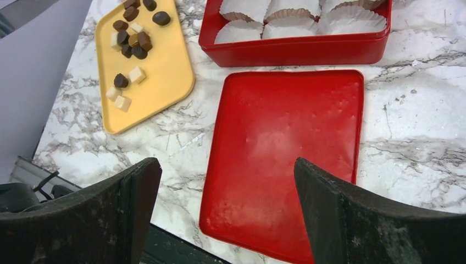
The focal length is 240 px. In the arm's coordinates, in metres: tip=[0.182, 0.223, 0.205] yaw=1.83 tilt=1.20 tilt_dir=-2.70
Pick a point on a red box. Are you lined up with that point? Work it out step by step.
Red box: at (355, 49)
Going straight down, the gripper lands at: (292, 184)
Offset right in the picture ~ 0.097 m
Offset up in the picture ~ 0.152 m
Picture right, in the arm's axes = (cos(yaw), sin(yaw)) = (cos(1.83), sin(1.83)) = (-0.256, 0.967)
Picture up, in the arm's axes = (-sin(yaw), cos(yaw)) = (-0.967, -0.256)
Move = offset right * picture right + offset up * picture up = 0.097 * (-0.256, 0.967) + 0.152 * (-0.967, -0.256) = (-0.172, 0.055) m
New position = tip + move = (0.182, 0.223) + (-0.172, 0.055) = (0.010, 0.278) m
Distance to move = sqrt((-0.172)**2 + 0.055**2) = 0.181 m
Lined up (within 0.02 m)? 0.181 >= 0.02, so no
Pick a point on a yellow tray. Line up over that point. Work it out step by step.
Yellow tray: at (165, 87)
Going straight down, the gripper lands at: (292, 184)
Offset right in the picture ~ -0.219 m
Offset up in the picture ~ 0.185 m
Picture right, in the arm's axes = (cos(yaw), sin(yaw)) = (cos(1.83), sin(1.83)) = (-0.256, 0.967)
Picture up, in the arm's axes = (-sin(yaw), cos(yaw)) = (-0.967, -0.256)
Move = offset right * picture right + offset up * picture up = -0.219 * (-0.256, 0.967) + 0.185 * (-0.967, -0.256) = (-0.123, -0.259) m
New position = tip + move = (0.182, 0.223) + (-0.123, -0.259) = (0.059, -0.036) m
Distance to move = sqrt((-0.123)**2 + (-0.259)**2) = 0.287 m
Lined up already (within 0.02 m)? 0.287 >= 0.02, so no
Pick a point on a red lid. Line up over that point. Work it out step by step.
Red lid: at (290, 114)
Going straight down, the gripper lands at: (292, 184)
Offset right in the picture ~ 0.006 m
Offset up in the picture ~ 0.098 m
Picture right, in the arm's axes = (cos(yaw), sin(yaw)) = (cos(1.83), sin(1.83)) = (-0.256, 0.967)
Picture up, in the arm's axes = (-sin(yaw), cos(yaw)) = (-0.967, -0.256)
Move = offset right * picture right + offset up * picture up = 0.006 * (-0.256, 0.967) + 0.098 * (-0.967, -0.256) = (-0.096, -0.019) m
New position = tip + move = (0.182, 0.223) + (-0.096, -0.019) = (0.086, 0.204) m
Distance to move = sqrt((-0.096)**2 + (-0.019)**2) = 0.098 m
Lined up already (within 0.02 m)? 0.098 >= 0.02, so no
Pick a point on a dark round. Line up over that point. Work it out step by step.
Dark round: at (160, 18)
Going straight down, the gripper lands at: (292, 184)
Offset right in the picture ~ -0.224 m
Offset up in the picture ~ 0.325 m
Picture right, in the arm's axes = (cos(yaw), sin(yaw)) = (cos(1.83), sin(1.83)) = (-0.256, 0.967)
Picture up, in the arm's axes = (-sin(yaw), cos(yaw)) = (-0.967, -0.256)
Move = offset right * picture right + offset up * picture up = -0.224 * (-0.256, 0.967) + 0.325 * (-0.967, -0.256) = (-0.257, -0.300) m
New position = tip + move = (0.182, 0.223) + (-0.257, -0.300) = (-0.075, -0.077) m
Distance to move = sqrt((-0.257)**2 + (-0.300)**2) = 0.395 m
Lined up already (within 0.02 m)? 0.395 >= 0.02, so no
